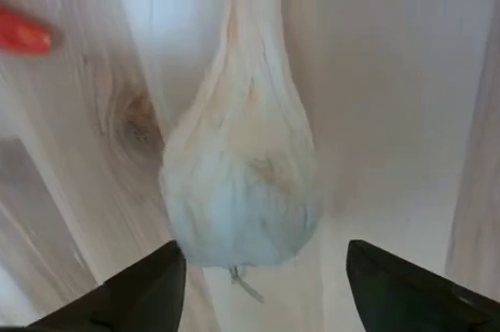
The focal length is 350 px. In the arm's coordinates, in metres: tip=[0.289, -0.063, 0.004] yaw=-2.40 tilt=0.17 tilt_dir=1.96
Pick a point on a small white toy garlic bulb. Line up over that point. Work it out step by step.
Small white toy garlic bulb: at (239, 168)
Spot straight below the gripper: (266, 233)
Error right in the picture ≈ -0.008 m
Error up in the picture ≈ 0.036 m
Picture right, in the arm's axes = (cos(yaw), sin(yaw)) = (cos(-2.40), sin(-2.40)) = (-0.737, -0.675)
Picture up, in the arm's axes = (-sin(yaw), cos(yaw)) = (0.675, -0.737)
Move = error right × picture right + error up × picture up = -0.008 × (-0.737, -0.675) + 0.036 × (0.675, -0.737) = (0.030, -0.021) m
Goal = tip + move = (0.289, -0.063) + (0.030, -0.021) = (0.319, -0.084) m
Distance to move = √(0.030² + (-0.021)²) = 0.037 m
Lined up before moving (within 0.02 m)? 0.037 ≥ 0.02, so no
